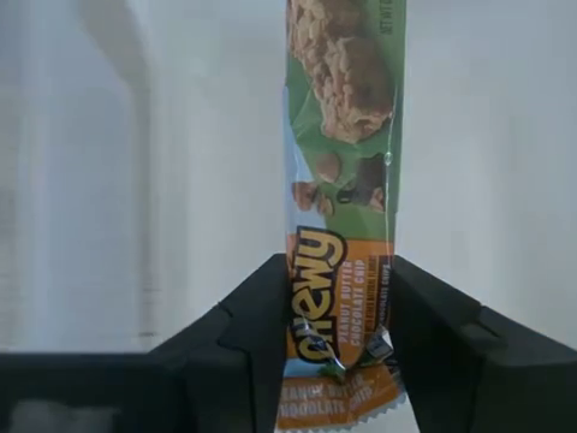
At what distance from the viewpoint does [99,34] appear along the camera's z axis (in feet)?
0.65

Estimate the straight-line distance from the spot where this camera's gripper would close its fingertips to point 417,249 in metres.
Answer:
0.08

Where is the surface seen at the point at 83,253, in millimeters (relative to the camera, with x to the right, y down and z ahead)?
(-95, 17, 184)

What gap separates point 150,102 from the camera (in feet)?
0.63

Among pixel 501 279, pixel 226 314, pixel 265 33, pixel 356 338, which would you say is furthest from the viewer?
pixel 265 33

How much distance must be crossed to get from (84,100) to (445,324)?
0.19 meters

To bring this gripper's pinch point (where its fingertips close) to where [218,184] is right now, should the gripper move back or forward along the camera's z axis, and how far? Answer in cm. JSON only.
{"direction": "forward", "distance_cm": 7.3}

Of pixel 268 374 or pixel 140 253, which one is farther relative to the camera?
pixel 140 253

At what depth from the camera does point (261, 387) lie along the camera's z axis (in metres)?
0.08

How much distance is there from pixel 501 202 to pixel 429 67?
0.07 m

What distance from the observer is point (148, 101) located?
19.1 cm

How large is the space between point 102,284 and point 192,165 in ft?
0.23

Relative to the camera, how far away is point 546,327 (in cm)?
16.6

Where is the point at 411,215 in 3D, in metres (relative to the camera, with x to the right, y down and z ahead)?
(0.055, 0.000, 0.174)

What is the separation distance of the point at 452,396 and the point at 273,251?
0.12 meters

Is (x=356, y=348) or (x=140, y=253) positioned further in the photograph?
(x=140, y=253)

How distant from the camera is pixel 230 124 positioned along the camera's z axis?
18.5 centimetres

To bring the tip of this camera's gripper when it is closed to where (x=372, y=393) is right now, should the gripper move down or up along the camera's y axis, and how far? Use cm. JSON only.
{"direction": "down", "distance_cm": 2.6}

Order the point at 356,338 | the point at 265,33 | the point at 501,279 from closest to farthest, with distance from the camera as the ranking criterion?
the point at 356,338 < the point at 501,279 < the point at 265,33

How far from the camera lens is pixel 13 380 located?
1.41 inches

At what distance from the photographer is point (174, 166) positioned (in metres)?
0.19

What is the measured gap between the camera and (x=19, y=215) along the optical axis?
0.19 metres

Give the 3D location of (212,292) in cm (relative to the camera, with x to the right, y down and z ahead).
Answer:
(-3.4, 3.4, 17.6)

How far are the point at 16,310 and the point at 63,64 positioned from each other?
121 mm

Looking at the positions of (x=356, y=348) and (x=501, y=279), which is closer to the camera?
(x=356, y=348)

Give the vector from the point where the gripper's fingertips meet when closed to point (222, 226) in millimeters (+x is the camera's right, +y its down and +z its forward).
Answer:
(-43, -14, 71)

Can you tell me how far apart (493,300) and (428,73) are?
0.11 metres
